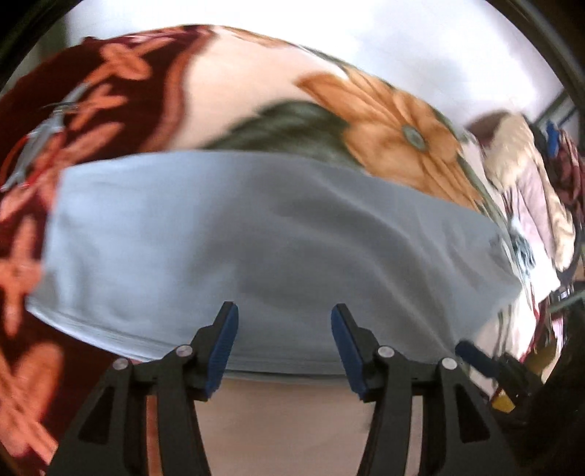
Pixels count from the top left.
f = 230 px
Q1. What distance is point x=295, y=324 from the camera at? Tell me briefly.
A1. Looks like 0.139 m.

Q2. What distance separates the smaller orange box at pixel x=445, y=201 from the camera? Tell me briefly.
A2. I'd need a view that shows the smaller orange box, and this one doesn't.

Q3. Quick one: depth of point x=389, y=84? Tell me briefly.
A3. About 0.389 m from the camera.

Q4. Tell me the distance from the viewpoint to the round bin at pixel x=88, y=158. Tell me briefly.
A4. I don't see any round bin in this image.

